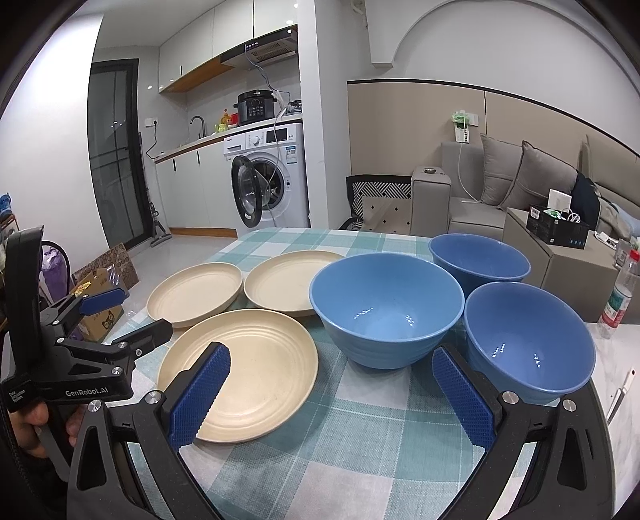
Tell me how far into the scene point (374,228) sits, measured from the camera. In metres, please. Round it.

1.93 m or so.

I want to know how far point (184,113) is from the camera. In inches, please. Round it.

It's 79 in away.

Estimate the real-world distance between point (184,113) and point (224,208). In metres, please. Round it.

About 1.57 m, straight-line.

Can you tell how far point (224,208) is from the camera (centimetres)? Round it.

187 cm.

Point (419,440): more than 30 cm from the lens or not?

Nope.

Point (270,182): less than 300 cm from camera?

Yep.

